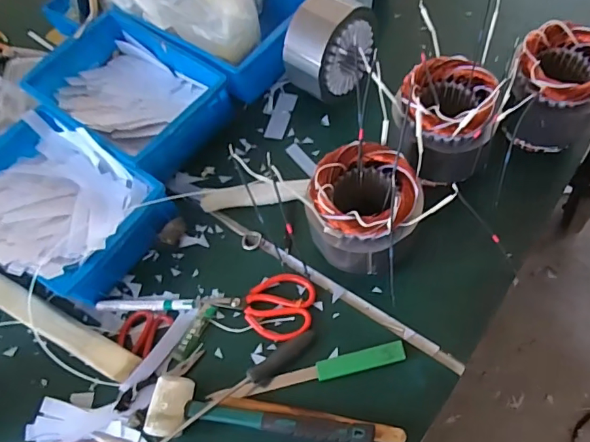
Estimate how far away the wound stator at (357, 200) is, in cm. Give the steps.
Edges: (366, 141), (365, 274)
Real size ≈ 18.2 cm
Size in the image = √((366 − 365)² + (274 − 141)²) = 133 px
Focal length ≈ 470 px
Depth = focal length × real size ÷ size in the image = 470 × 18.2 ÷ 133 = 64.3 cm
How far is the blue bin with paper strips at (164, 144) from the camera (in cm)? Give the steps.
Edges: (59, 45), (209, 139)
Real size ≈ 28.9 cm
Size in the image = √((209 − 59)² + (139 − 45)²) = 177 px
Depth = focal length × real size ÷ size in the image = 470 × 28.9 ÷ 177 = 76.7 cm
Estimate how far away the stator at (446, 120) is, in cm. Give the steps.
Edges: (446, 55), (446, 185)
Real size ≈ 18.4 cm
Size in the image = 185 − 55 = 130 px
Depth = focal length × real size ÷ size in the image = 470 × 18.4 ÷ 130 = 66.5 cm
